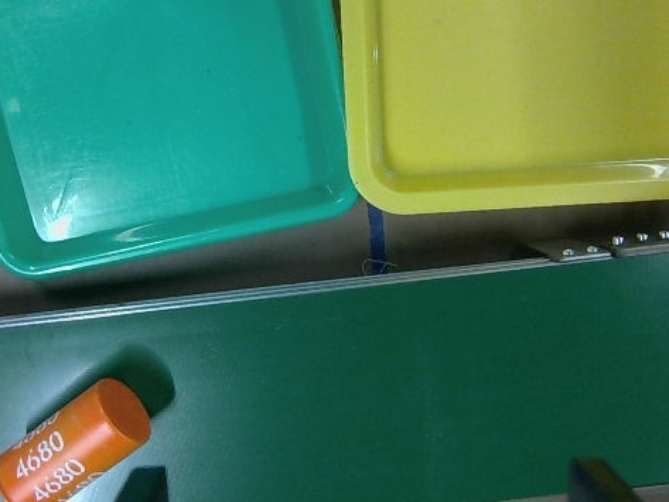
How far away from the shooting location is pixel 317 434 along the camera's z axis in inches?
16.10

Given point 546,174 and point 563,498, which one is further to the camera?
point 563,498

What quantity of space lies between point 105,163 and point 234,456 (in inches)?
8.32

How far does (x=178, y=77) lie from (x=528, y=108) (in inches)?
9.24

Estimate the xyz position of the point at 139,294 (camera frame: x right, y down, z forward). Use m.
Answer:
(-0.138, 0.031, 0.462)

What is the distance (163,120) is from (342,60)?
0.127m

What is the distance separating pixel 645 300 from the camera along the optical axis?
40.1 cm

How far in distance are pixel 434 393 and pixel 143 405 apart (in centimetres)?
17.9

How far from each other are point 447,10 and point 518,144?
0.101 metres

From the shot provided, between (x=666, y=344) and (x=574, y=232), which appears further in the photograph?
(x=574, y=232)

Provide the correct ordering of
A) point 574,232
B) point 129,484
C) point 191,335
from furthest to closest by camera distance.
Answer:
point 574,232 > point 191,335 > point 129,484

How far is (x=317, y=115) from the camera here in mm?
440

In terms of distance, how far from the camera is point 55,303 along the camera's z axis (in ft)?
1.514

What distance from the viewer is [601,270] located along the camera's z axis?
0.397 m

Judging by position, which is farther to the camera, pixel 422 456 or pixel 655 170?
pixel 655 170

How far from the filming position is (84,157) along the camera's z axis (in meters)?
0.440

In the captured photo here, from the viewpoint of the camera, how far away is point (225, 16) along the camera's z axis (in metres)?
0.427

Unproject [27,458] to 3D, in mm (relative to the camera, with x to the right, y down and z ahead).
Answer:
(-183, 124, 388)

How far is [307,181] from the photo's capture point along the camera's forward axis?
44.9cm

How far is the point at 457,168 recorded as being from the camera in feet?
1.480

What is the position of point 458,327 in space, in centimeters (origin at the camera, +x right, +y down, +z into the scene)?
(7.5, 4.6, 40.0)

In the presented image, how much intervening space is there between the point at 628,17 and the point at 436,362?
0.261m

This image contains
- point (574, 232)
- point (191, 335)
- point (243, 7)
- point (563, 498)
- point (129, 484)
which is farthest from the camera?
point (563, 498)
